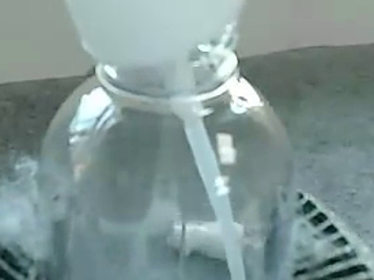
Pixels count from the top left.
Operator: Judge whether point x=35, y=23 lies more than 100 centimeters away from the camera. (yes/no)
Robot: No.
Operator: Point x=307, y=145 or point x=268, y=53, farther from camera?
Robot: Point x=268, y=53.
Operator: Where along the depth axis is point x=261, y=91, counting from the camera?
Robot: 54.2 centimeters.
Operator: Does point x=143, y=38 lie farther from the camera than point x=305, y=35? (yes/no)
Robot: No.
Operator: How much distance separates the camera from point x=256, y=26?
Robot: 58.4 centimeters.
